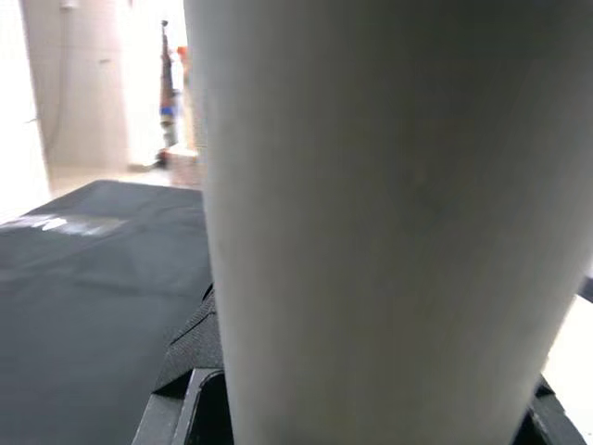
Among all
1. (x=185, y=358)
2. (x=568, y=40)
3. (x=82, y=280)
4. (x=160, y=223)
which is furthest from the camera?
(x=160, y=223)

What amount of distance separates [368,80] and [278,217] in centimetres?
1.9

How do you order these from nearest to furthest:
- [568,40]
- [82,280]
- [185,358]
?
[568,40] → [185,358] → [82,280]

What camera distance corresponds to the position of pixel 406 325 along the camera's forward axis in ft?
0.159

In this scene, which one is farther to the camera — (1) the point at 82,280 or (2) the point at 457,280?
(1) the point at 82,280

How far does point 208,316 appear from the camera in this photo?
0.077 metres

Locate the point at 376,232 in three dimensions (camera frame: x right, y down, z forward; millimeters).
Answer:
(9, 2, 44)

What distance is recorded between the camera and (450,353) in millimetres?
50

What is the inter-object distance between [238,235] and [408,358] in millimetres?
28

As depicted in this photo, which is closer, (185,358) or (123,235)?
(185,358)

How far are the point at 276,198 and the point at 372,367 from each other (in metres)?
0.027

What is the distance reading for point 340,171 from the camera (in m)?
0.043

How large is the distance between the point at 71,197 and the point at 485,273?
645 millimetres

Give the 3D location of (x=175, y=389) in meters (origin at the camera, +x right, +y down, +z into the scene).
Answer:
(-0.021, 0.030, 0.064)

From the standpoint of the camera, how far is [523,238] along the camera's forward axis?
1.74 inches

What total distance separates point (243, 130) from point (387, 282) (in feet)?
0.084

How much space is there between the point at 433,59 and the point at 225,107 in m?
0.024

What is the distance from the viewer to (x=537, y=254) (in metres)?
0.045

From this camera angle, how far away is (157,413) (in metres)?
0.062

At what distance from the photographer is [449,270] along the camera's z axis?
4.5 cm

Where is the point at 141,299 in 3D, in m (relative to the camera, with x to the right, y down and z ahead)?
(-0.154, 0.079, 0.363)

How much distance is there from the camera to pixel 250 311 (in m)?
0.055

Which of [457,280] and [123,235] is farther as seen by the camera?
[123,235]
